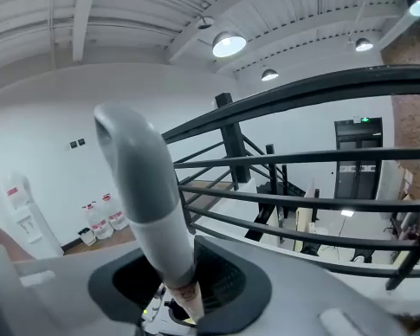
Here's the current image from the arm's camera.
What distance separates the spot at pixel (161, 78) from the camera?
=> Approximately 2.3 m
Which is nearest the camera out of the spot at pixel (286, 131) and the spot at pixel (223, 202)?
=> The spot at pixel (223, 202)
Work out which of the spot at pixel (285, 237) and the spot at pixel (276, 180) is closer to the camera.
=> The spot at pixel (285, 237)
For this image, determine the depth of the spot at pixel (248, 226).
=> Approximately 0.7 m
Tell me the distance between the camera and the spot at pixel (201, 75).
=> Approximately 3.3 m
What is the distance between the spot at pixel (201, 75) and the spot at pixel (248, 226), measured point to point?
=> Approximately 3.9 m
